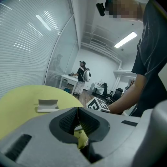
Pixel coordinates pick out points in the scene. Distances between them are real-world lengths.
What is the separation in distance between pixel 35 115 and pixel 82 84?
178.7 cm

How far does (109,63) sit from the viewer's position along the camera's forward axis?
9.538ft

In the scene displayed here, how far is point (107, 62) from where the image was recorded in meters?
2.885

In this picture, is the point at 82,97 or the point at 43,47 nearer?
the point at 43,47

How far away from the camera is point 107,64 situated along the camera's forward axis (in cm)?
291.7

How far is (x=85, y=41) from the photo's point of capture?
228.0 cm

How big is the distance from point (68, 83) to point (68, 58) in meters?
1.803

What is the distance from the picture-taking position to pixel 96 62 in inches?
112.88

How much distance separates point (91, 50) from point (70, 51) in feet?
5.668

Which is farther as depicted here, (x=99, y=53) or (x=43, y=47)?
(x=99, y=53)

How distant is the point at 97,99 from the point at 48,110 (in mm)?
339

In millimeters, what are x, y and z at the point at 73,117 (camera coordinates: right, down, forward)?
(-18, 68, 86)

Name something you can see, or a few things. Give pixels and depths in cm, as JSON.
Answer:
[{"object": "case", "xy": [48, 106], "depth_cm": 32.2}]

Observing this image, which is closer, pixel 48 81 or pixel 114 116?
pixel 114 116

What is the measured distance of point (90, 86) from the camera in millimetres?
3199

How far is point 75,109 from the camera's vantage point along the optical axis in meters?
0.096

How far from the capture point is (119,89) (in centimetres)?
247.6

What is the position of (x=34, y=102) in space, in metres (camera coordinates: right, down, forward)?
(-0.395, 0.158, 0.273)
